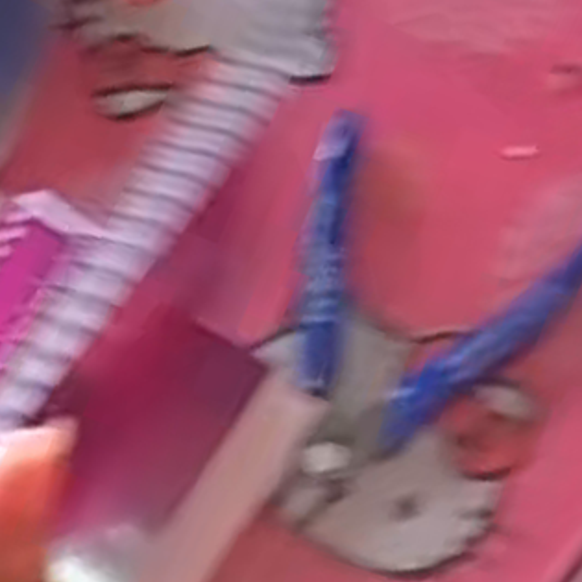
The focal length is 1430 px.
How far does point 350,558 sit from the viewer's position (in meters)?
0.39

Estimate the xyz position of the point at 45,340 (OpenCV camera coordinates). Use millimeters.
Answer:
(-46, 9, 269)

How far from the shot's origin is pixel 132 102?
1.453ft

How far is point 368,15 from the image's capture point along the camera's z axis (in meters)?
0.46

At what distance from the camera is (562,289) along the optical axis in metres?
0.42

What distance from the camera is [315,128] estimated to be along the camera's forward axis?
1.468ft

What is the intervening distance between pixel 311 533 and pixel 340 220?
0.308 ft

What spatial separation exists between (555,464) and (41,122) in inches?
7.12

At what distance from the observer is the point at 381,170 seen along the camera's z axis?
44.1 centimetres

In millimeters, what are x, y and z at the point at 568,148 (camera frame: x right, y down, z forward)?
(86, -45, 454)

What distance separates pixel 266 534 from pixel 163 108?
13.6 centimetres

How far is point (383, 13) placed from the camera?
460mm

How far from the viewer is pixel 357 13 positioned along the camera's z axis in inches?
18.00

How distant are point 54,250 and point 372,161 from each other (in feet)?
0.42

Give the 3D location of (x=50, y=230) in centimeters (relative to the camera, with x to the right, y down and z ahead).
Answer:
(-5.9, -1.5, 35.0)

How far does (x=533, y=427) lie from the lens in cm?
41.5
